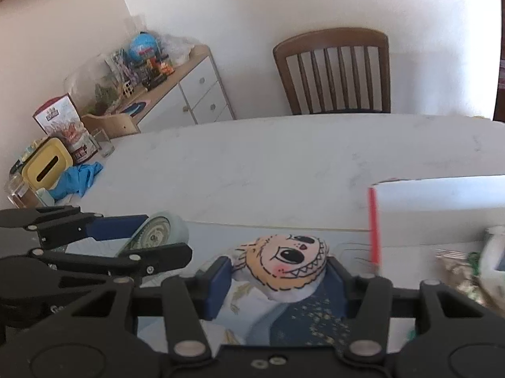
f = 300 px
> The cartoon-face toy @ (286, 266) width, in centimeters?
Probably around 4 centimeters.
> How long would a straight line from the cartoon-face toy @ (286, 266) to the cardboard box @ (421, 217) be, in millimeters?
Roughly 241 millimeters in a straight line.
